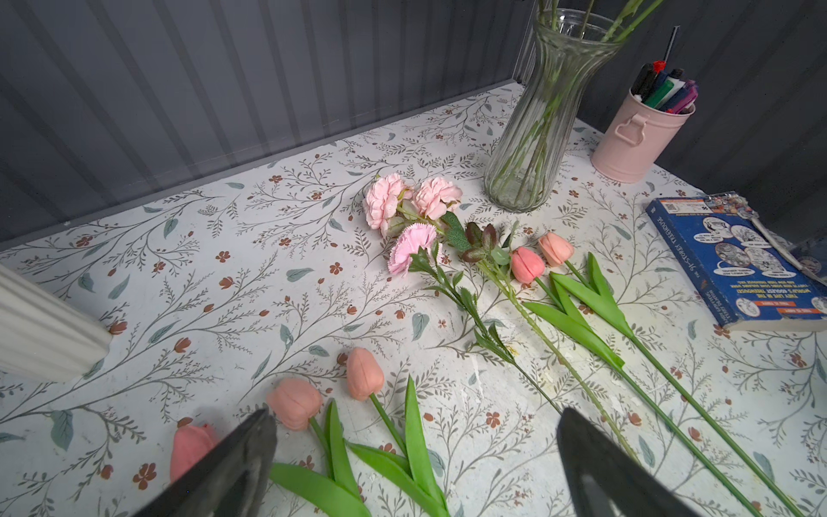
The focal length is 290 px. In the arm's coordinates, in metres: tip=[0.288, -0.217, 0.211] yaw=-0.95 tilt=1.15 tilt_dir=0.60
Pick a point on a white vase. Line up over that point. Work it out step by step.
White vase: at (73, 347)
Going straight down, the gripper lands at: (402, 475)
Gap right in the image ≈ -0.297 m
Gap up in the image ≈ 0.085 m
Image right, in the arm's axes = (cos(yaw), sin(yaw)) = (cos(-0.95), sin(-0.95)) = (0.582, -0.813)
Image up, in the arm's axes = (-sin(yaw), cos(yaw)) = (0.813, 0.582)
Move = gap right × image right + gap up × image up = -0.297 × (0.582, -0.813) + 0.085 × (0.813, 0.582) = (-0.104, 0.291) m
Goal = tip + move = (0.288, -0.217) + (-0.104, 0.291) = (0.184, 0.074) m
Distance to move = √((-0.104)² + 0.291²) = 0.309 m
Lined up before moving (within 0.02 m)? 0.309 ≥ 0.02, so no
